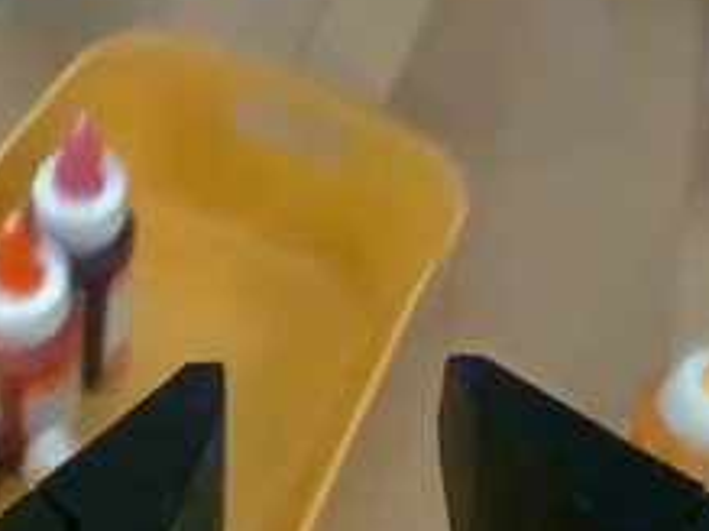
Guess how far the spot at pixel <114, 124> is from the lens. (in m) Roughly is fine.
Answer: 0.39 metres
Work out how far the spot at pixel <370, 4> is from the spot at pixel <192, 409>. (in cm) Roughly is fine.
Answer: 46 centimetres
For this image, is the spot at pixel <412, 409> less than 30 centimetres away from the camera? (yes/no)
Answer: no
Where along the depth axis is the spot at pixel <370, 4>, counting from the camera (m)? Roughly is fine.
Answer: 0.53 metres
